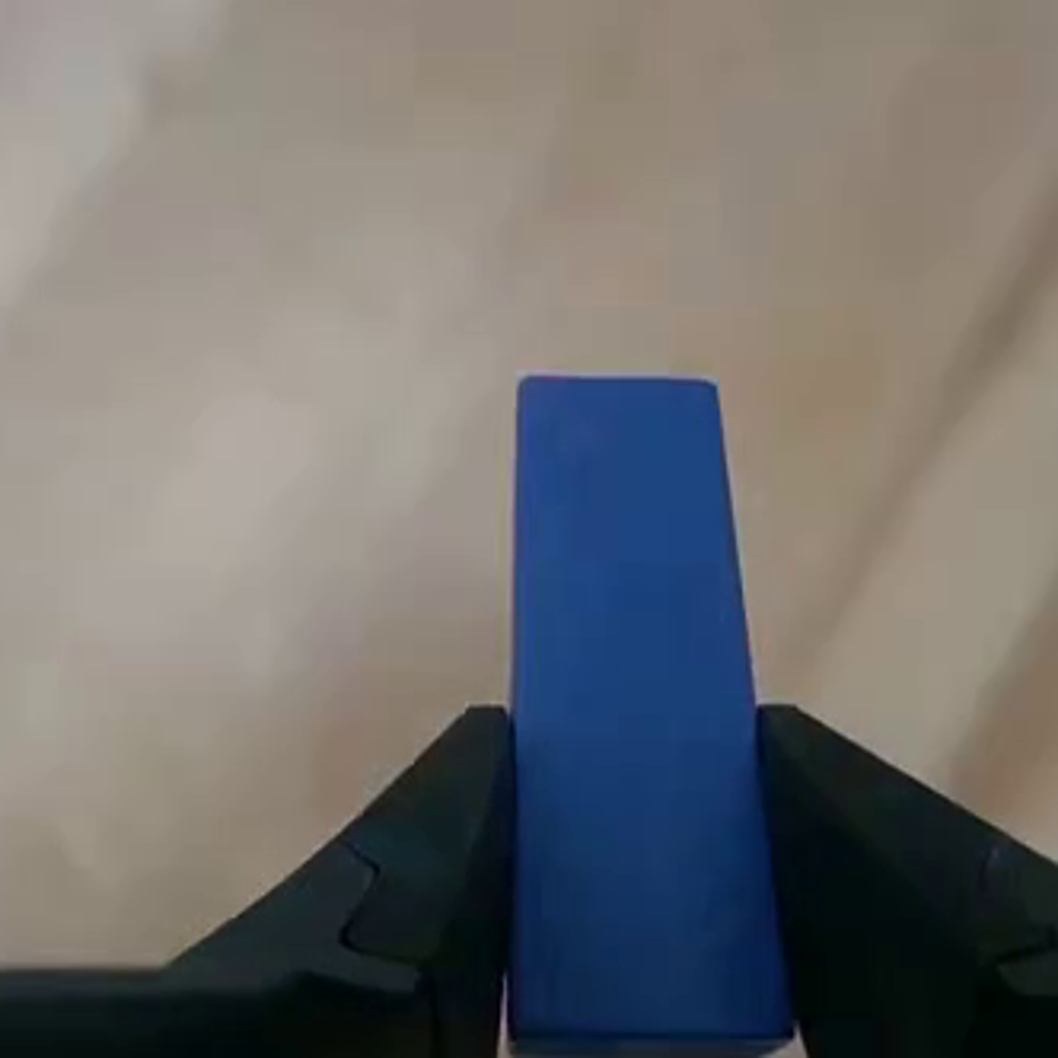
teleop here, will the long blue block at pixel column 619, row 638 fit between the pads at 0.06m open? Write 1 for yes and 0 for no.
1
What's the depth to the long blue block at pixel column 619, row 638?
106mm.
